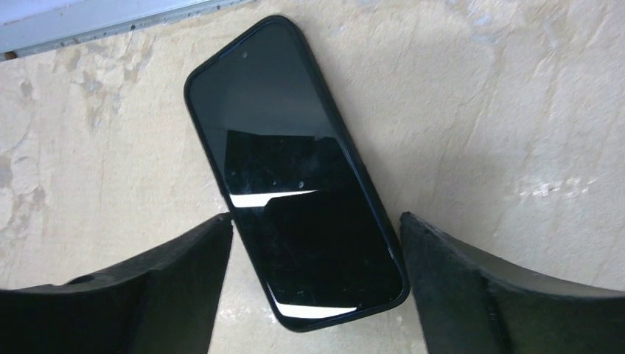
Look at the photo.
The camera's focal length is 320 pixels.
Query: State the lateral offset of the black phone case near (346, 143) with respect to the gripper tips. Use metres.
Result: For the black phone case near (346, 143): 0.015 metres right.
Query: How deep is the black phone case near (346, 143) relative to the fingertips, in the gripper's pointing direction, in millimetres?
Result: 32 millimetres from the fingertips.
